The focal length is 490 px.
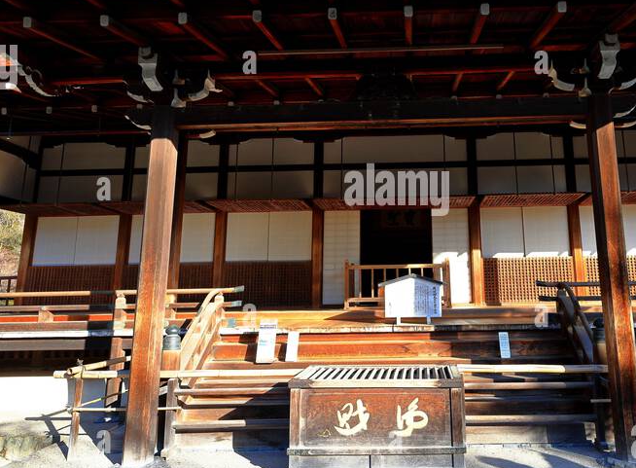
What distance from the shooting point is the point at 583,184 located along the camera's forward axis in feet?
36.4

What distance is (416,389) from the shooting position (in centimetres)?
497

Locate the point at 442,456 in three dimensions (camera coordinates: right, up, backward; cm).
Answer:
(132, -232, -498)

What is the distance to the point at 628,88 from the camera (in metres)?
5.74

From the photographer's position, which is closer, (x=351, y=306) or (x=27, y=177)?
(x=351, y=306)

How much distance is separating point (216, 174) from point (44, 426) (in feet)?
21.8

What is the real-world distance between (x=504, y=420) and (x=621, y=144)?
858 cm

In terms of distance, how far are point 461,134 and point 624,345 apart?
25.7 feet

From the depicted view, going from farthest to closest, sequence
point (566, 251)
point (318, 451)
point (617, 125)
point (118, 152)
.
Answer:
1. point (118, 152)
2. point (566, 251)
3. point (617, 125)
4. point (318, 451)

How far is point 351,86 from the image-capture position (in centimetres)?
841

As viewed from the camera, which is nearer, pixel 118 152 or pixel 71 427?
pixel 71 427

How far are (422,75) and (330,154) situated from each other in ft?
19.4

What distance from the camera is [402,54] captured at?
6452mm

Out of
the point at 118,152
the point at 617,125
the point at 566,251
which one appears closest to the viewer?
the point at 617,125

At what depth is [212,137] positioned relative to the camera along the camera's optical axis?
518 inches

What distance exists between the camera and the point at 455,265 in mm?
11649

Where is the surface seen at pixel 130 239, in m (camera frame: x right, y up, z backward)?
(-4.64, -0.16, -13.62)

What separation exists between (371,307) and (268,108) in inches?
194

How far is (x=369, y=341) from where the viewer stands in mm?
7794

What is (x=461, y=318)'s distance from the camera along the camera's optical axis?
8766 millimetres

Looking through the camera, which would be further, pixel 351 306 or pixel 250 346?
pixel 351 306

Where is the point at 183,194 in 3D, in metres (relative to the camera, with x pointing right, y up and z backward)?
(-2.93, 0.90, -11.86)

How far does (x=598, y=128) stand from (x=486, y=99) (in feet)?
4.69
